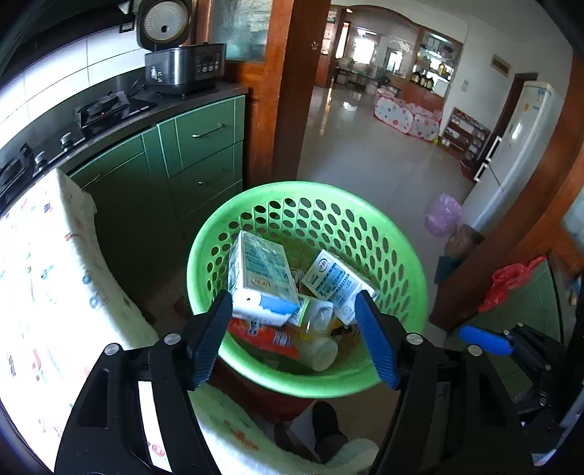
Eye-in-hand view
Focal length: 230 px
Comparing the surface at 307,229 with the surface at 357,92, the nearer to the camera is the surface at 307,229.
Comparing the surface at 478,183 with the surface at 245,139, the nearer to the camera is the surface at 245,139.
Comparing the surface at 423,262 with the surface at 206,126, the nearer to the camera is the surface at 206,126.
